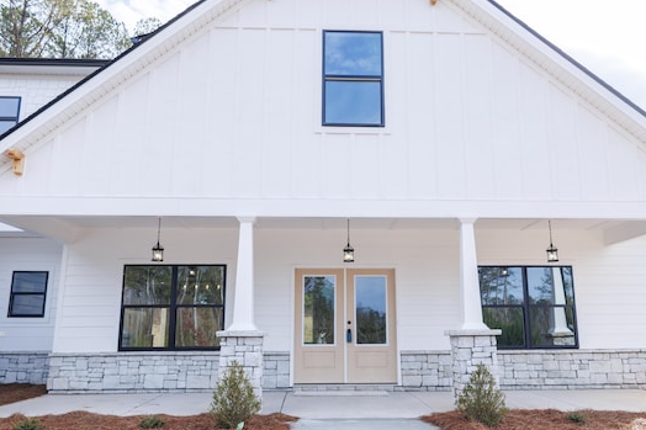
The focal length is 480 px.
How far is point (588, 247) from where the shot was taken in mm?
9863

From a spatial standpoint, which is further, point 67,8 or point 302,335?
point 67,8

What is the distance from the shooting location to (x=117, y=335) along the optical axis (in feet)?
31.0

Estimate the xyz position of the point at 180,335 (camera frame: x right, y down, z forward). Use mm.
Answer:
(-2772, 2367, 9518)

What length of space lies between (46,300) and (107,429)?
556 cm

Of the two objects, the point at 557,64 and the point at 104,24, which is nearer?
the point at 557,64

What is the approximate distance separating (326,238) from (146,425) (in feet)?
15.8

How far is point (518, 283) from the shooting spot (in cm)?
979

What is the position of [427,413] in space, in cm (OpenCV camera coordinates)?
(155, 295, 707)

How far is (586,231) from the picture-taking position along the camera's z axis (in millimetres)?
9813

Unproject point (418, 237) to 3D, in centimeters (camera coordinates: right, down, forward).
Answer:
(196, 46, 981)

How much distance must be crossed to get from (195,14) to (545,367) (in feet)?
29.7

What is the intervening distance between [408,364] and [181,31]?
718 centimetres

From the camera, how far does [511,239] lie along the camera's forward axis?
9915 mm

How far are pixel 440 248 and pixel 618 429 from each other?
455 centimetres

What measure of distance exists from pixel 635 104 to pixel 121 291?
981 cm

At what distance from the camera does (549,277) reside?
9.84m

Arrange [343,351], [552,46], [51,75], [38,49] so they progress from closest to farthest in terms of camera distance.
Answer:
[552,46] < [343,351] < [51,75] < [38,49]

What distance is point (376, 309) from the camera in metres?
9.64

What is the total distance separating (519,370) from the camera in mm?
9257

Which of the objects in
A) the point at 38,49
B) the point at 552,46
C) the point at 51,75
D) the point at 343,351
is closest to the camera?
the point at 552,46

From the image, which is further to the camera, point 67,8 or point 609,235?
point 67,8

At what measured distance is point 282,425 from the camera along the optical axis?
628cm
